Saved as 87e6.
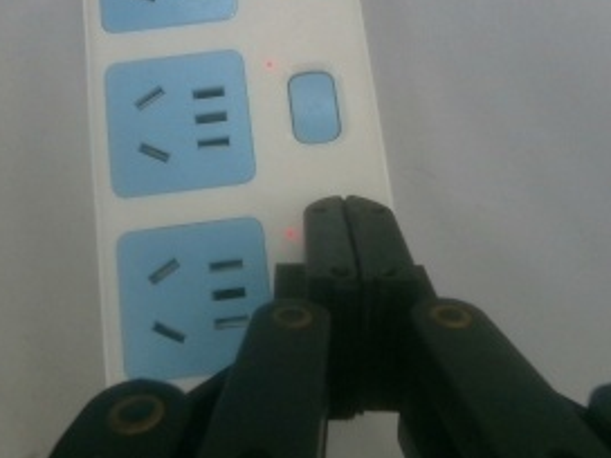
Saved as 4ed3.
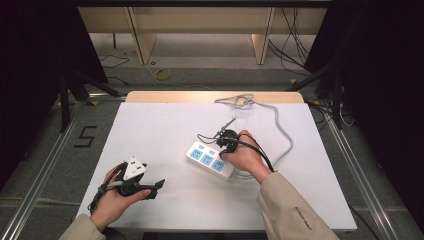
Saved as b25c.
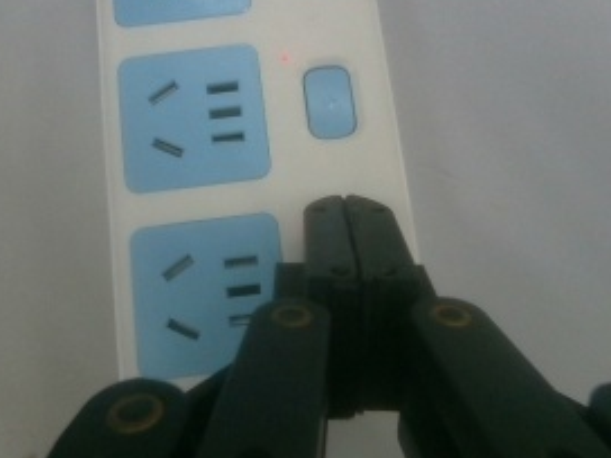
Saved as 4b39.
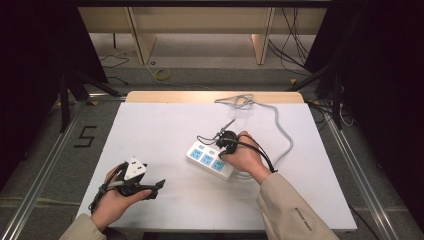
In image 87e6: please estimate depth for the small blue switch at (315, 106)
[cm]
11.9
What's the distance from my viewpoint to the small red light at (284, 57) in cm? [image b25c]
11.9
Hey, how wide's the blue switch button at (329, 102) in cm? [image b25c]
1.1
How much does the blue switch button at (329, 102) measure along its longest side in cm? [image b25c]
1.8
